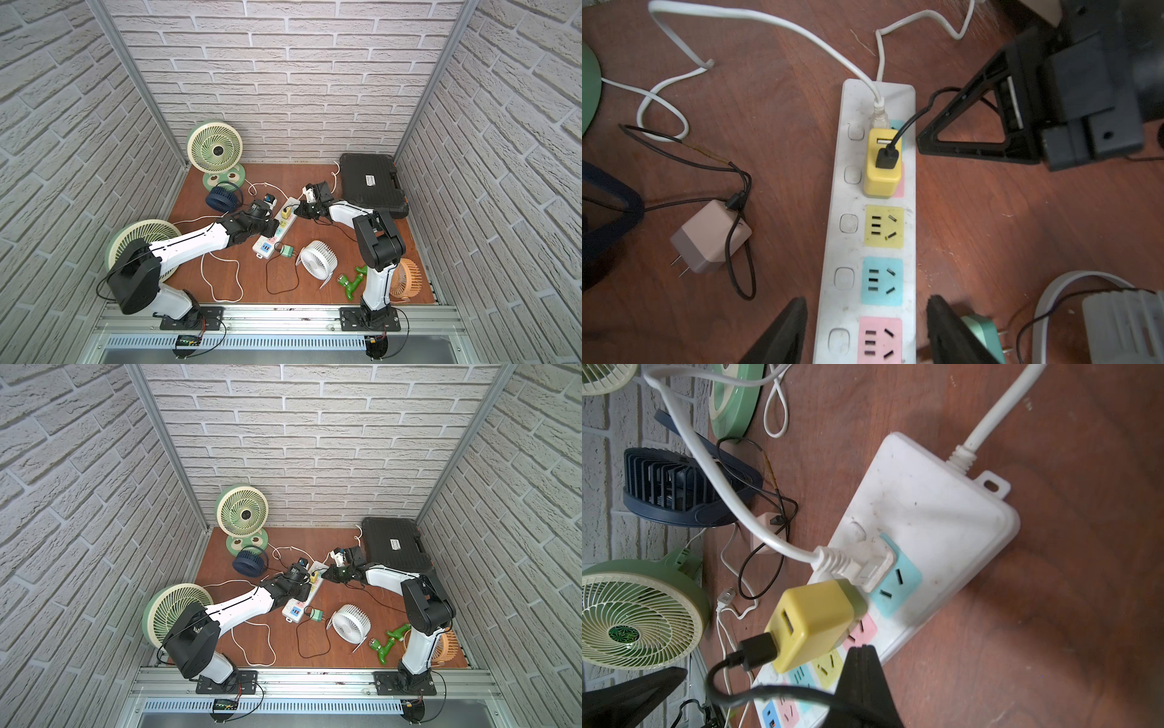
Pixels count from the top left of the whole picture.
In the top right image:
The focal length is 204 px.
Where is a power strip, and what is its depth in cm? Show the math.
Position in the image: (848, 249)
Endpoints: (828, 221), (916, 222)
Span in the image = √((916 - 828)² + (222 - 221)²) = 88 px
Real span ≈ 7.7 cm
Distance = focal length × real span / span in the image = 204 × 7.7 / 88 = 17.8 cm
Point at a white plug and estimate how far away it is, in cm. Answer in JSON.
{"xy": [880, 114], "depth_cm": 17.4}
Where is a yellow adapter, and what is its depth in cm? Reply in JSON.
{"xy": [882, 170], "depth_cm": 15.6}
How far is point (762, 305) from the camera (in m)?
0.18
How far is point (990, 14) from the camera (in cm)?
28.9
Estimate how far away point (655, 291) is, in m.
0.18
